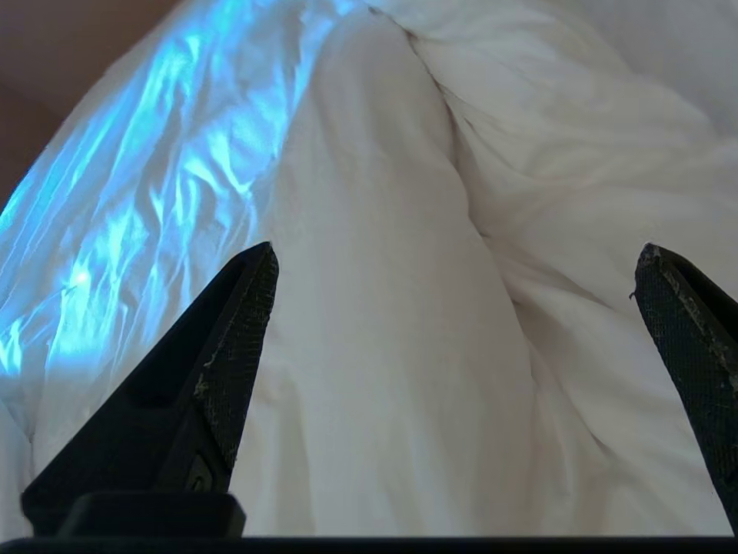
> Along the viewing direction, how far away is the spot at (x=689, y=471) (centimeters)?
around 27.2 centimetres
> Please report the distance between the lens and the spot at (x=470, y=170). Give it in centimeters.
around 42.0 centimetres
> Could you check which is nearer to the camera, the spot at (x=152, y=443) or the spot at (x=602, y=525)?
the spot at (x=152, y=443)
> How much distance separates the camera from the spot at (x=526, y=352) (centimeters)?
around 34.8 centimetres
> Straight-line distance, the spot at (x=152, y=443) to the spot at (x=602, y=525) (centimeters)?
around 30.9 centimetres
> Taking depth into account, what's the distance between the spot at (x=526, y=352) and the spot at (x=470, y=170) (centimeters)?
around 16.5 centimetres
